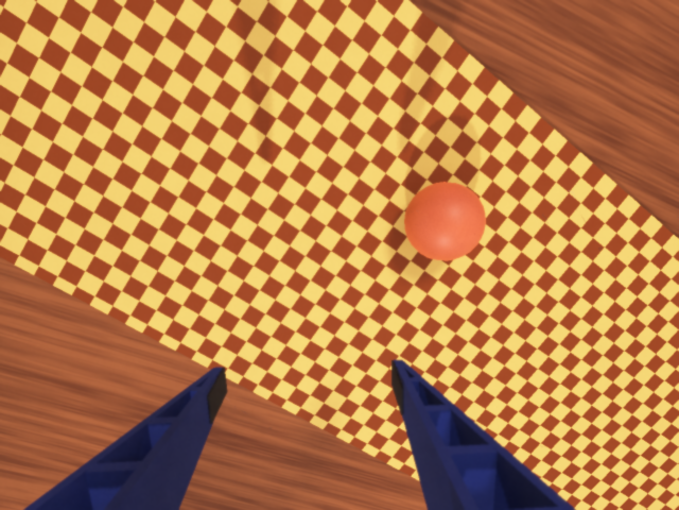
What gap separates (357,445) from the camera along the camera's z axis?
25.0 cm

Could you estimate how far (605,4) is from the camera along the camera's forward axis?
0.20m

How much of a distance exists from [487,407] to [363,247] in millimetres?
150

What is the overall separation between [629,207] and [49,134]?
0.34 metres

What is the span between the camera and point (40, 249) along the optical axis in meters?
0.20

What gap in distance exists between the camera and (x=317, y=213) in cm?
20.9

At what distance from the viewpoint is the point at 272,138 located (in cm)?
19.7

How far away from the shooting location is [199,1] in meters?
0.18

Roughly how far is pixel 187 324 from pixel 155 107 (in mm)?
125

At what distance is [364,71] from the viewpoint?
19.2 cm

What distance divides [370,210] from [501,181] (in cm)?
8.1

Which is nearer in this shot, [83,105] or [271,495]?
[83,105]

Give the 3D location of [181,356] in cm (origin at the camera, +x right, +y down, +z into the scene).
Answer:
(-10.1, 6.5, 22.6)

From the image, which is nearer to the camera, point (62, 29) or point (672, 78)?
point (62, 29)

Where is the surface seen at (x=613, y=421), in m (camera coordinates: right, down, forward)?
(0.205, 0.124, 0.264)

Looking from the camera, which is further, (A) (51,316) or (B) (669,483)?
(B) (669,483)

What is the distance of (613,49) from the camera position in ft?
0.66

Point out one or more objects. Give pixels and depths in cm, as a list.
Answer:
- ball (445,221): 17.3 cm
